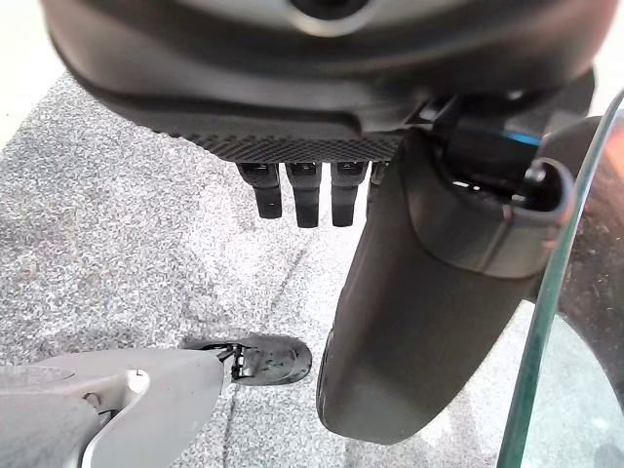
Query: Estimate how far from the lens pixel (343, 54) is. [m]
Result: ~0.043 m.
Query: What depth does the camera see pixel (158, 156) at? [m]
Result: ~0.491 m.
Query: Pixel (306, 288) closer than 0.4 m to the lens? (yes/no)
Result: No.
Query: Please tell me the depth of pixel (254, 227) as seen from the camera. [m]
Result: ~0.493 m.
Query: How far away from the viewer does pixel (248, 172) sit? [m]
Result: ~0.129 m.
Query: Estimate how far from the lens pixel (112, 450) is. [m]
Result: ~0.128 m.
Query: Looking at this photo, what's the depth of pixel (508, 448)? [m]
Result: ~0.131 m.
Query: How long would a straight line from pixel (254, 227) to pixel (306, 288) be? [m]
Result: ~0.133 m.
